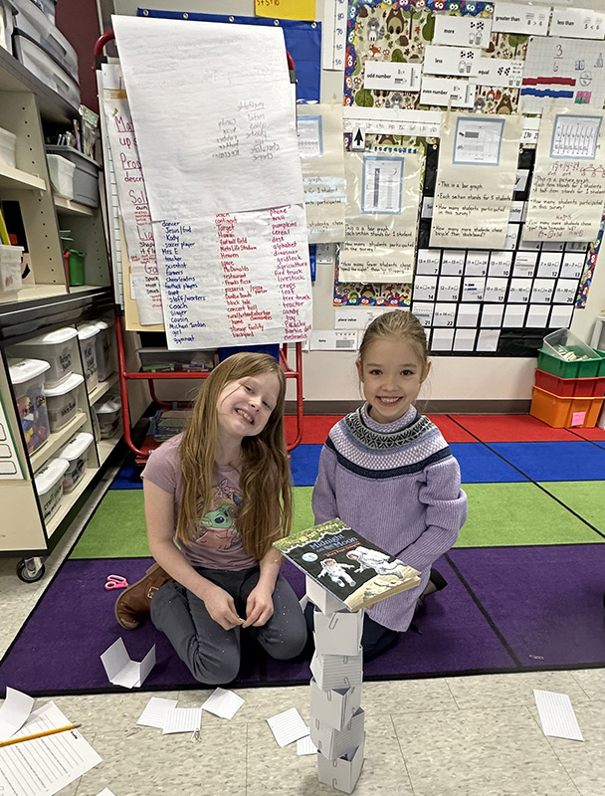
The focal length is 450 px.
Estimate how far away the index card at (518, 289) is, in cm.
266.8
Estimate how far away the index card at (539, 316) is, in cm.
272.7
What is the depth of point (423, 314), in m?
2.664
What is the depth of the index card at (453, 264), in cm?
257.2
